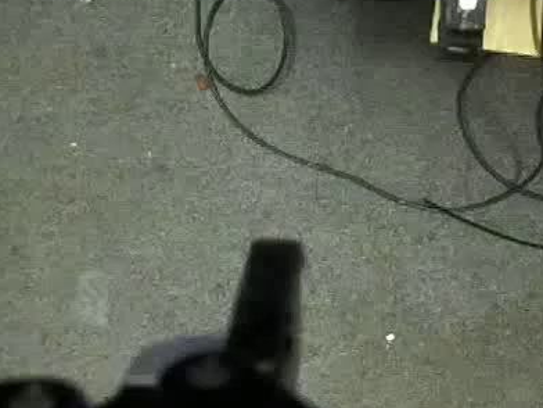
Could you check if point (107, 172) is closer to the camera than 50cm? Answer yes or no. No
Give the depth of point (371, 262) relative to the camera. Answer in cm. Approx. 125cm
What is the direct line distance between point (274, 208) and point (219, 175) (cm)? Approx. 8cm
